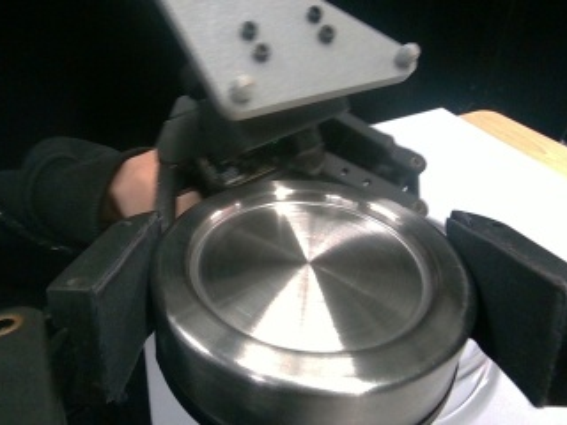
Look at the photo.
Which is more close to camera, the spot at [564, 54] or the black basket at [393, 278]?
black basket not visible

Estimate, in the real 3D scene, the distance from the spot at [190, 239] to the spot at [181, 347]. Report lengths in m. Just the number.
0.025

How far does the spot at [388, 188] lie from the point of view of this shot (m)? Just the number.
0.161

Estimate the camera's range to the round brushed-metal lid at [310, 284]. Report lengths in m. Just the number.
0.079

